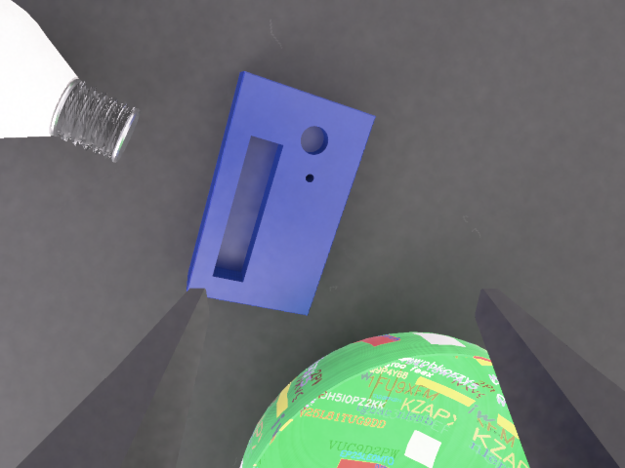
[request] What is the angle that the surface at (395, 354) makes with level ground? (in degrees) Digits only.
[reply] 89
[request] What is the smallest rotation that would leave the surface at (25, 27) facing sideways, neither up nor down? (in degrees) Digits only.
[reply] 18
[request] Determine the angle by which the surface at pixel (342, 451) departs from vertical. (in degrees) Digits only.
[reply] 90
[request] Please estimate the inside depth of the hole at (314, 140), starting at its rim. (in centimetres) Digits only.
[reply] 0.9
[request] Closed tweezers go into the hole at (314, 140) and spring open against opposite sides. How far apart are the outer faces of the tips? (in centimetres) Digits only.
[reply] 1.3
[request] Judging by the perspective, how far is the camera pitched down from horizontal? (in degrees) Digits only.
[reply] 67
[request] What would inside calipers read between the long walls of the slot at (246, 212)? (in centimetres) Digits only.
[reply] 1.6
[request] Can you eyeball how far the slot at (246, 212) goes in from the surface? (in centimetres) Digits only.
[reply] 1.3
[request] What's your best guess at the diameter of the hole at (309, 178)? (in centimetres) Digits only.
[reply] 0.4
